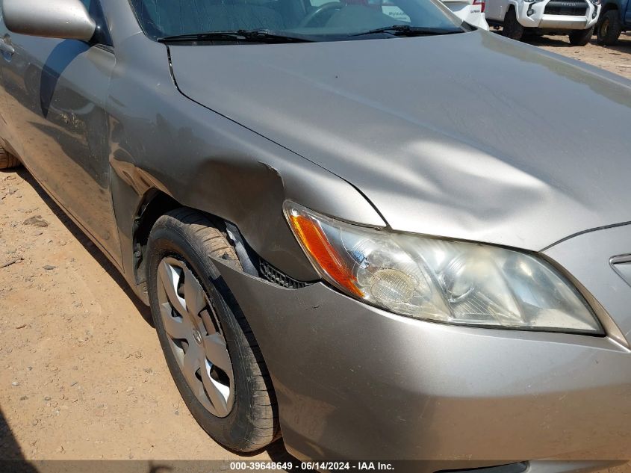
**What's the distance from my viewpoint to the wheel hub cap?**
Depth: 8.1 feet.

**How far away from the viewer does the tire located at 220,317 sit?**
About 7.3 feet from the camera.

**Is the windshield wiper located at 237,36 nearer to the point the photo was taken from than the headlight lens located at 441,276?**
No

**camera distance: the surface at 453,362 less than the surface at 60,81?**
Yes

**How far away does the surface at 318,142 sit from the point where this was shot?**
The camera is 6.9 feet from the surface at 318,142.

